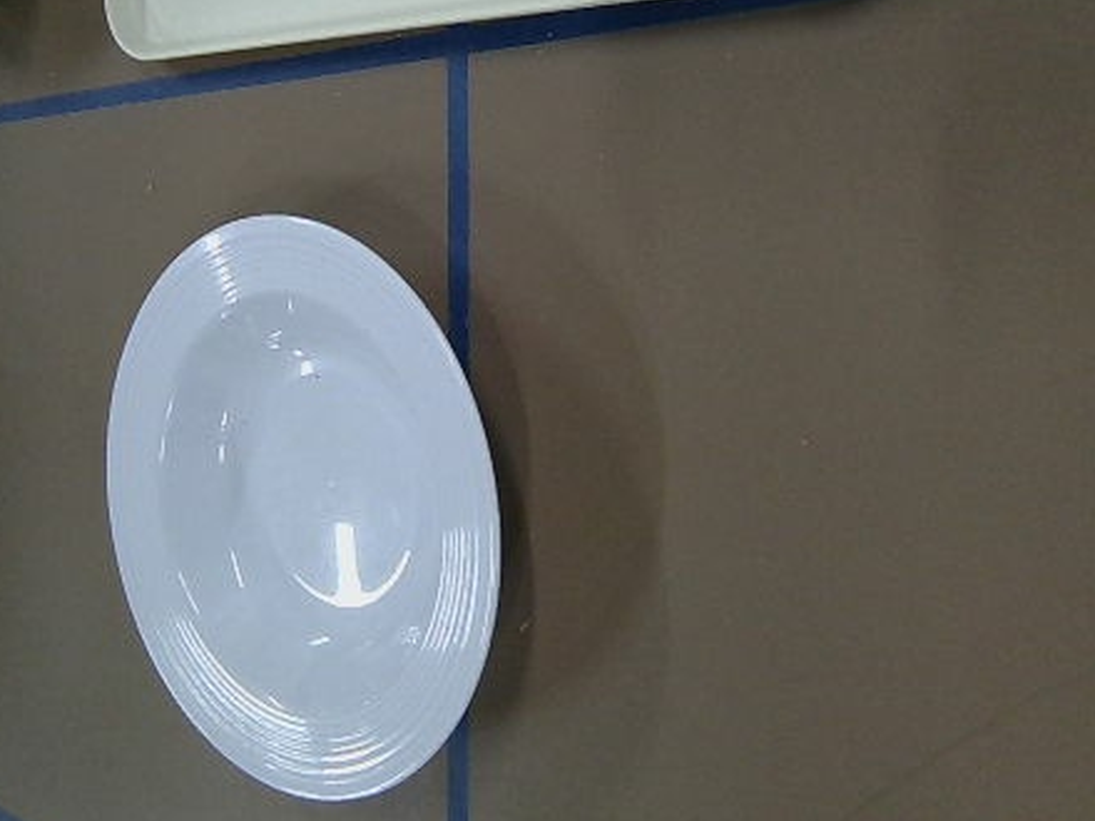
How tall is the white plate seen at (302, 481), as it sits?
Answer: 3.4 centimetres
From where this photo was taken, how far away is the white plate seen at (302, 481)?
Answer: 47.2 centimetres
